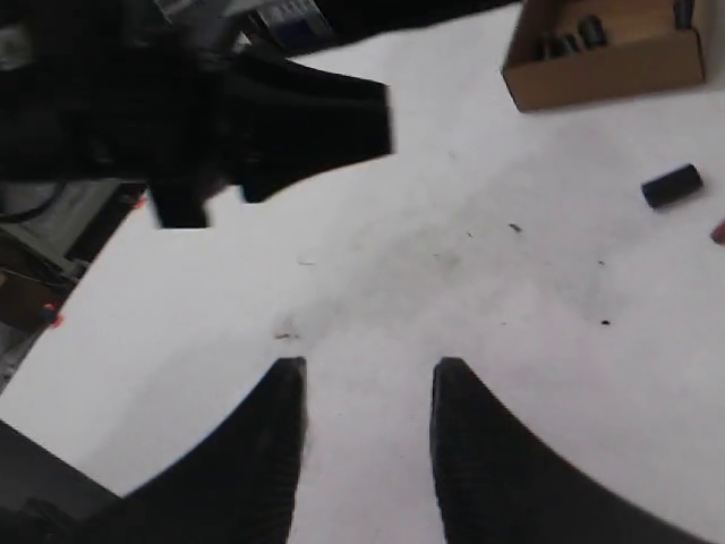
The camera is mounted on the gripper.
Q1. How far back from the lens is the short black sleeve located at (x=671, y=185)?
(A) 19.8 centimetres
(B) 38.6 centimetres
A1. (B)

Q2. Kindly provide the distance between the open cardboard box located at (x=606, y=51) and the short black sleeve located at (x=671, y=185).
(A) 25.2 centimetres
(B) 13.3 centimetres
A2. (B)

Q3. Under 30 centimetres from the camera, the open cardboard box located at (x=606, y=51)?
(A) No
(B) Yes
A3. (A)

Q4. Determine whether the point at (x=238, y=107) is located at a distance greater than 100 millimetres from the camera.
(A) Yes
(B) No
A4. (A)

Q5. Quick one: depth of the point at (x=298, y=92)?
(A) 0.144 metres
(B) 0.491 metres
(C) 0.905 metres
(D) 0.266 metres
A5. (D)

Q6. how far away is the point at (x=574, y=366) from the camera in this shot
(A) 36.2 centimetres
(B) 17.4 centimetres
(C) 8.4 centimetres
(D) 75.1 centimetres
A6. (A)

